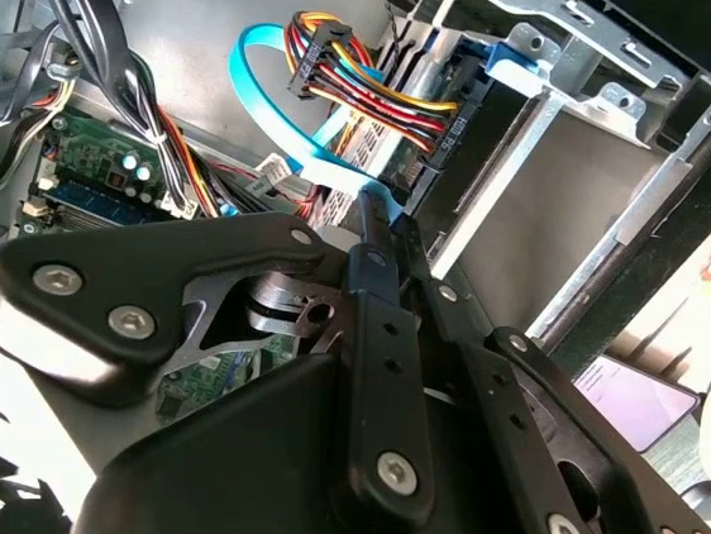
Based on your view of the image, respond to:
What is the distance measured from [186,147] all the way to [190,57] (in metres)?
0.078

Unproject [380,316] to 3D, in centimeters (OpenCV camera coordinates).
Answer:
(0.5, 0.9, 9.5)

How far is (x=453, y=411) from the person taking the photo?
3.56 inches

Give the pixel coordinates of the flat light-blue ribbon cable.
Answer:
(266,101)

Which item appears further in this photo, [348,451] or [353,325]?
[353,325]

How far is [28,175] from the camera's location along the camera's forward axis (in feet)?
0.979

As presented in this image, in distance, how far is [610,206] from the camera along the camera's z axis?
200 mm

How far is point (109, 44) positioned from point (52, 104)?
0.353ft

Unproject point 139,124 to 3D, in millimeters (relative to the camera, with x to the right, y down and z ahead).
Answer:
(-102, -67, 233)

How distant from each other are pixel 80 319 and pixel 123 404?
14mm

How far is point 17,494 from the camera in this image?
31.5 cm

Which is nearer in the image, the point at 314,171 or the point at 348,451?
the point at 348,451

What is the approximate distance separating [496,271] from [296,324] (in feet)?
0.586

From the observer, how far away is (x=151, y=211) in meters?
0.302

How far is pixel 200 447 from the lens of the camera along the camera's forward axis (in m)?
0.063

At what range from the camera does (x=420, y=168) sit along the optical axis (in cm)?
16.8

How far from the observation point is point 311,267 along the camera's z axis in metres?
0.112

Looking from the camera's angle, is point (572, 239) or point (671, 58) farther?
point (572, 239)
